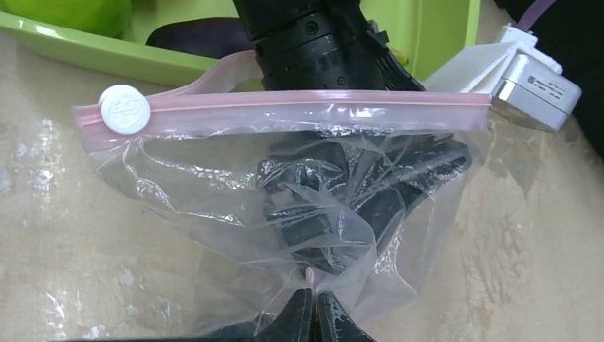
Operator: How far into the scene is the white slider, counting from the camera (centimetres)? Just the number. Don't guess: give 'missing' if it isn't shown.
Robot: 14.9
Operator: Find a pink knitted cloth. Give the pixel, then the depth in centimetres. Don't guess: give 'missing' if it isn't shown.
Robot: missing
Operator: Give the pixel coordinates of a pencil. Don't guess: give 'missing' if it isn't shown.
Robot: missing
